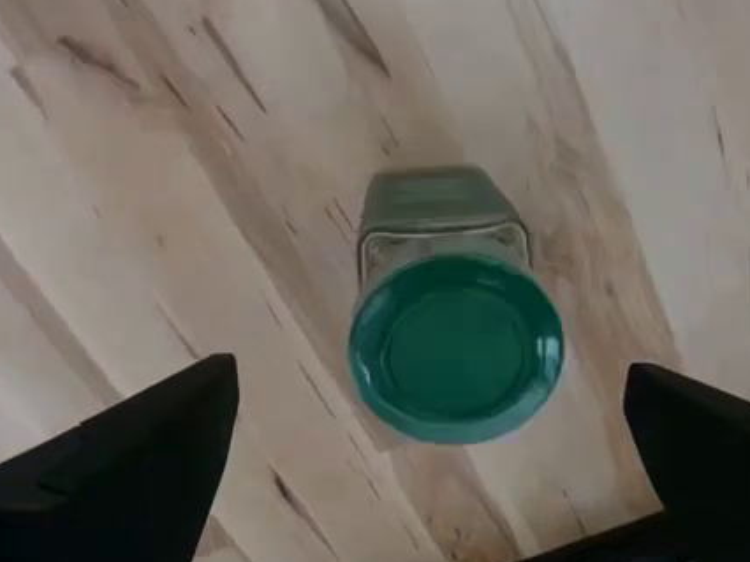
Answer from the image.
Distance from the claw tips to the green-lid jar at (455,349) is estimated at 0.011 meters.
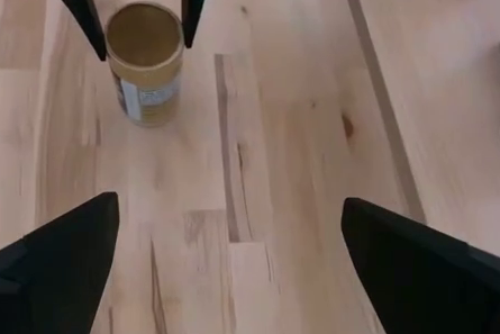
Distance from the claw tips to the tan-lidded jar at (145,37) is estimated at 0.187 meters.
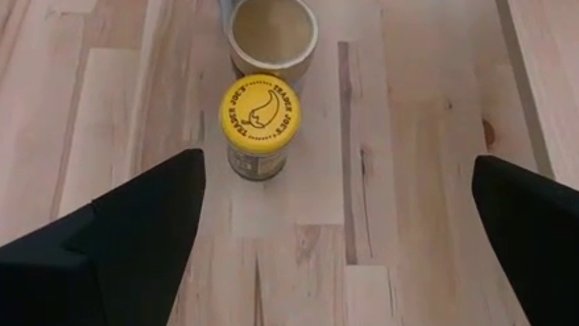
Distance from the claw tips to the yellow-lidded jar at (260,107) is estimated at 0.152 meters.
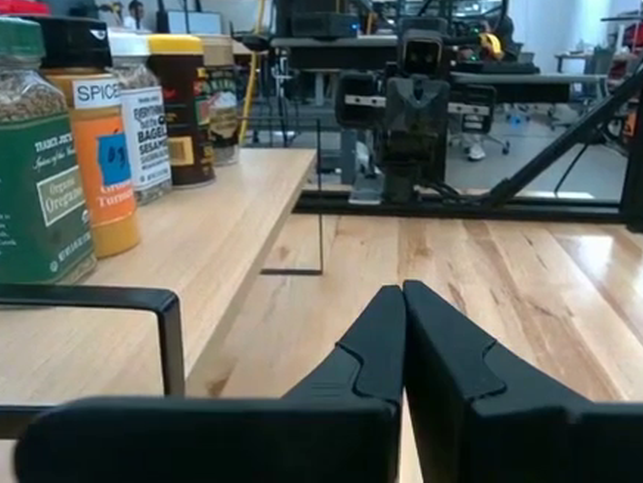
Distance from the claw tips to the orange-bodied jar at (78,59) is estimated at 0.189 meters.
